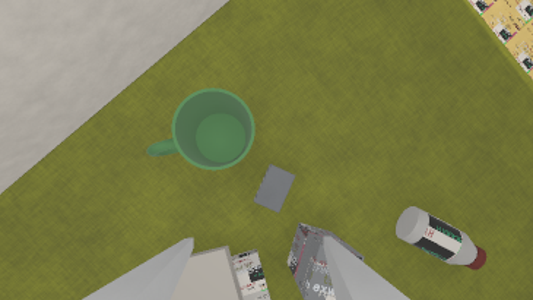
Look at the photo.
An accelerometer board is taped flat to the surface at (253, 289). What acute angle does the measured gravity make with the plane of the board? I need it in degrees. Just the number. 90
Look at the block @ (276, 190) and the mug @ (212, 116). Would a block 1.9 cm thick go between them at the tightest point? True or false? true
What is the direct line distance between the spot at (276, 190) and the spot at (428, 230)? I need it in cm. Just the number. 19.0
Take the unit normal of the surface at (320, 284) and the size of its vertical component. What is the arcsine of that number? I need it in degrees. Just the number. 90
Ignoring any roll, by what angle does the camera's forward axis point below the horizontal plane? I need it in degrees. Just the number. 85
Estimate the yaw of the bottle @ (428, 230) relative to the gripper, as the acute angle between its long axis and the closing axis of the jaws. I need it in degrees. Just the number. 28
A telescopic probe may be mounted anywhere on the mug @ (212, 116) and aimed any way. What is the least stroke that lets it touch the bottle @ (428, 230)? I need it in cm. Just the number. 22.0
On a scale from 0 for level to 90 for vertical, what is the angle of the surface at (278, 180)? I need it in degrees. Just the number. 0
